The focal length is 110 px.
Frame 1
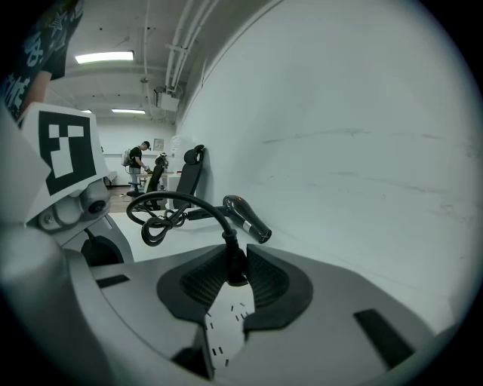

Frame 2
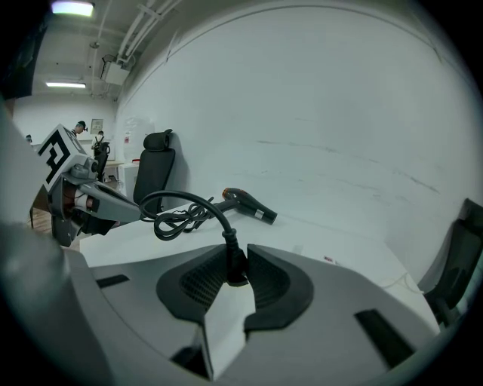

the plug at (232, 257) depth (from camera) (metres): 0.100
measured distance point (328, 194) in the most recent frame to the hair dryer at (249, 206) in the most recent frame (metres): 0.325
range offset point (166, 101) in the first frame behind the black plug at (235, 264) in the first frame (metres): 2.417
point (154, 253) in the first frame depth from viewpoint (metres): 0.202
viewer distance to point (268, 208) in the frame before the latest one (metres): 0.416
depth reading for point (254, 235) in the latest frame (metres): 0.337
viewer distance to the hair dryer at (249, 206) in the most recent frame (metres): 0.426
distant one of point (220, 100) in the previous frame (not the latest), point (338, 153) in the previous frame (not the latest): point (220, 100) in the previous frame (not the latest)
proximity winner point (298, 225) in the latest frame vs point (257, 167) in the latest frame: point (298, 225) in the latest frame
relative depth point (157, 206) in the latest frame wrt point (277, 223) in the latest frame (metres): 0.245
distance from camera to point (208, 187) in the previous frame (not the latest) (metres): 0.920
